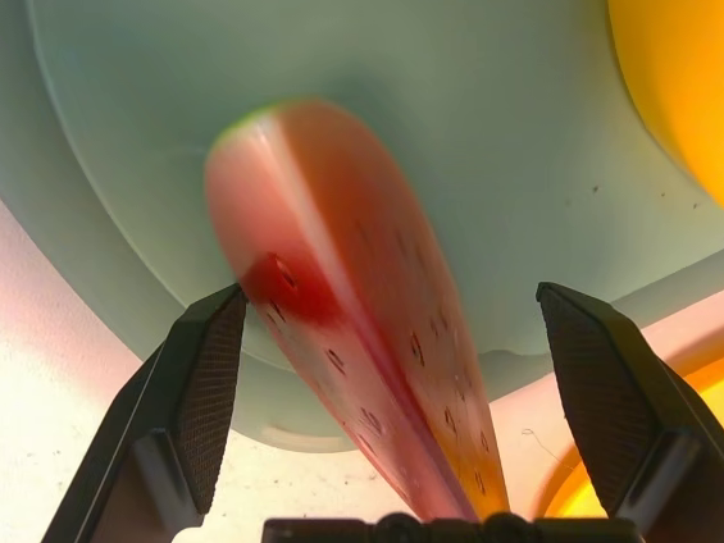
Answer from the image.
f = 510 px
Depth-wise, which is further back, the watermelon wedge at (x=347, y=336) or the spot at (x=271, y=428)?
the spot at (x=271, y=428)

Estimate how far the watermelon wedge at (x=347, y=336) lies from the spot at (x=390, y=63) in the physical scene.
0.060 m

Estimate how far the spot at (x=236, y=328) lies from the spot at (x=271, y=428) in the physical scene.
0.052 m

